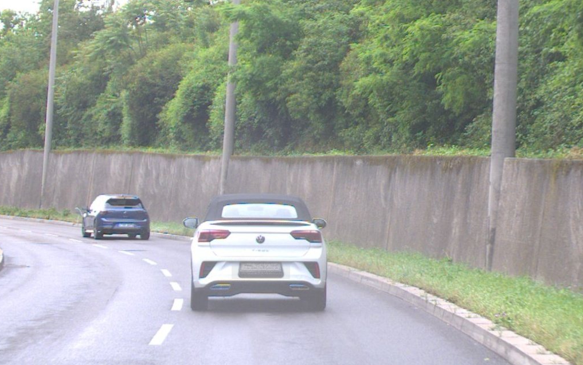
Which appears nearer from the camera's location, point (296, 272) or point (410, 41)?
point (296, 272)

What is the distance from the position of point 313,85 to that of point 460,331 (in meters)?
36.0

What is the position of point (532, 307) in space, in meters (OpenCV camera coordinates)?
(2.52, 1.30, 20.42)

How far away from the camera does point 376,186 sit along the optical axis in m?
45.9

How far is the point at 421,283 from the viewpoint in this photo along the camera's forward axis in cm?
2947

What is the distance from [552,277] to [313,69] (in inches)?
1244

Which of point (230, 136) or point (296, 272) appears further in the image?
point (230, 136)

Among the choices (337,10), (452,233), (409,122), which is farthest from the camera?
(337,10)

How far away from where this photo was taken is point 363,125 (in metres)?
55.2

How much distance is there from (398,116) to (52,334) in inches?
1194

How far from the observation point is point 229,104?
68.1 meters

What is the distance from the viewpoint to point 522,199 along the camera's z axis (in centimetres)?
2912

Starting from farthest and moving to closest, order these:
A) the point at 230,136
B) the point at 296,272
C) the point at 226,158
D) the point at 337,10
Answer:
1. the point at 230,136
2. the point at 226,158
3. the point at 337,10
4. the point at 296,272

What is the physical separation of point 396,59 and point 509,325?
89.4ft

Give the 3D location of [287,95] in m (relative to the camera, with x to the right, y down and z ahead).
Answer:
(-0.12, -2.70, 61.42)

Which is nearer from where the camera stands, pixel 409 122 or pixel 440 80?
pixel 440 80

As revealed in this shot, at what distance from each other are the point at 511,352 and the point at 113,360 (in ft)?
12.4

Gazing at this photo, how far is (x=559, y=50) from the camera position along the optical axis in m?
33.4

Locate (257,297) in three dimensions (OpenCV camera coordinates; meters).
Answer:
(-0.42, 1.40, 24.16)

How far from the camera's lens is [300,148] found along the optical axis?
63.4m

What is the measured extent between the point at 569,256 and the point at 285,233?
11.9 feet

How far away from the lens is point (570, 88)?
33920 mm

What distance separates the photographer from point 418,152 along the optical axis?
44.2 meters
